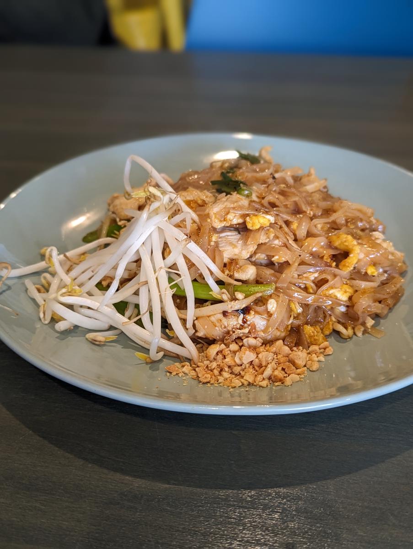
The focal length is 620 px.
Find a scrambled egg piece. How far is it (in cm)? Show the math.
Location: (346, 247)
Endpoints: (339, 233), (352, 267)
Size in the image = √((352 − 339)² + (267 − 233)²) = 36 px
Actual size ≈ 2.1 cm
Depth = focal length × actual size ÷ size in the image = 620 × 2.1 ÷ 36 = 36.2 cm
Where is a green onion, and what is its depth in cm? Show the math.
Location: (210, 297)
Endpoints: (171, 288), (274, 288)
Size in the image = 274 − 171 = 103 px
Actual size ≈ 5.6 cm
Depth = focal length × actual size ÷ size in the image = 620 × 5.6 ÷ 103 = 33.7 cm
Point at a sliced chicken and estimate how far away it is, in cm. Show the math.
Location: (235, 326)
Endpoints: (195, 324), (288, 327)
Size in the image = √((288 − 195)² + (327 − 324)²) = 93 px
Actual size ≈ 5.0 cm
Depth = focal length × actual size ÷ size in the image = 620 × 5.0 ÷ 93 = 33.3 cm
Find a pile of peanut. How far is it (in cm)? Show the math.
Location: (251, 363)
Endpoints: (166, 368), (332, 352)
Size in the image = √((332 − 166)² + (368 − 352)²) = 167 px
Actual size ≈ 8.5 cm
Depth = focal length × actual size ÷ size in the image = 620 × 8.5 ÷ 167 = 31.6 cm
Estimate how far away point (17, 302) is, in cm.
33.6
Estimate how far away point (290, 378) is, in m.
0.305
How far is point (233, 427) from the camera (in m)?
0.299
